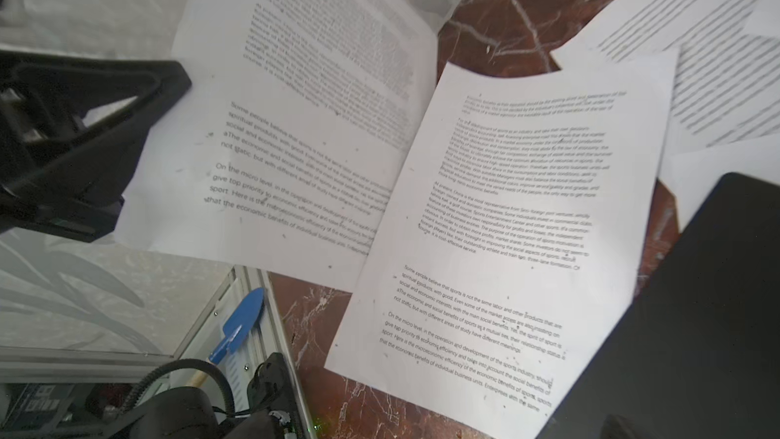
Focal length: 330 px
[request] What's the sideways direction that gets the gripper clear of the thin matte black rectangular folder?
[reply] left
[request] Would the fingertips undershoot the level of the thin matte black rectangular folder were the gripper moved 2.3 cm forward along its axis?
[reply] yep
